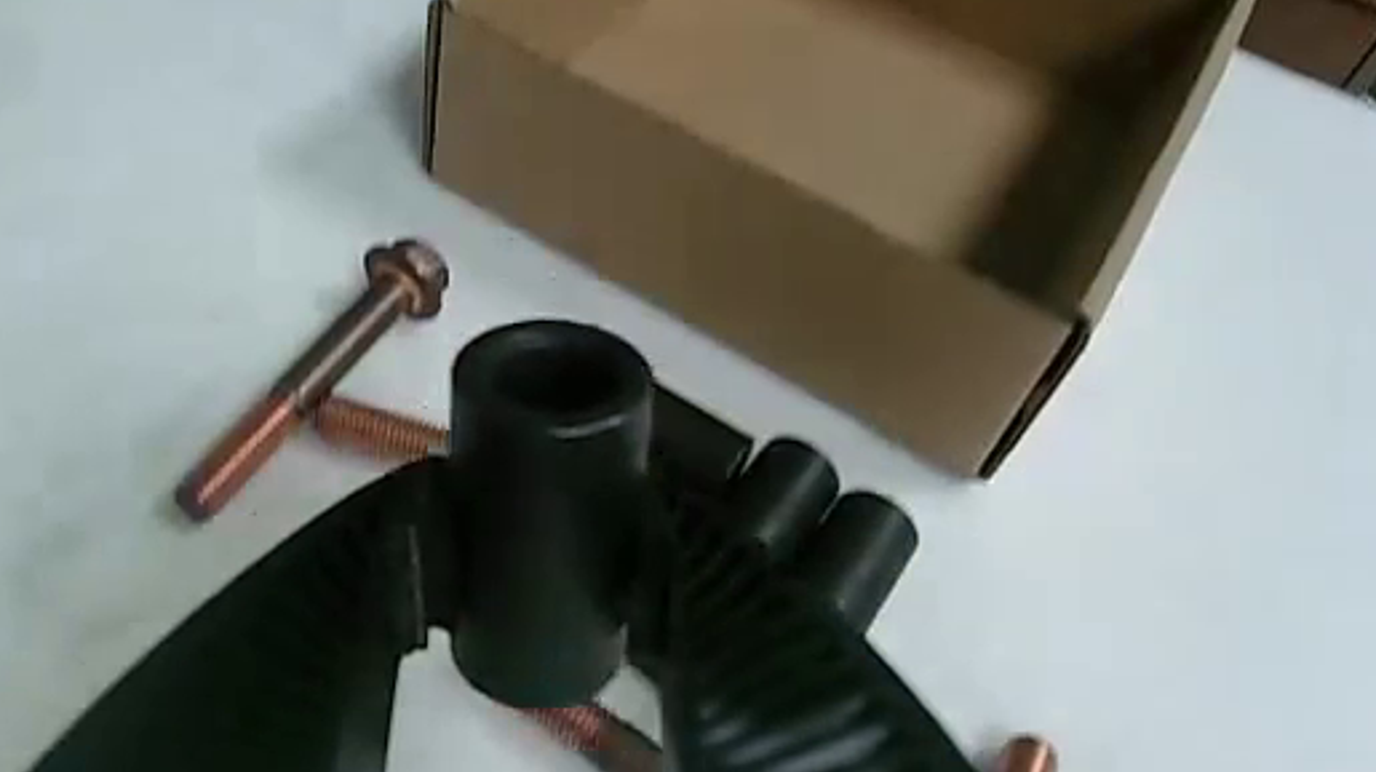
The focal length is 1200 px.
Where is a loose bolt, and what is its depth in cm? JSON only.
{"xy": [311, 375], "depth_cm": 24.9}
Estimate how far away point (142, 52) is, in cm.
31.9
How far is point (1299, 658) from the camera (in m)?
0.247
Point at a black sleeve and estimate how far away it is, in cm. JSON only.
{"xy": [549, 458], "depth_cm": 11.5}
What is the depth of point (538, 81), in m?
0.267
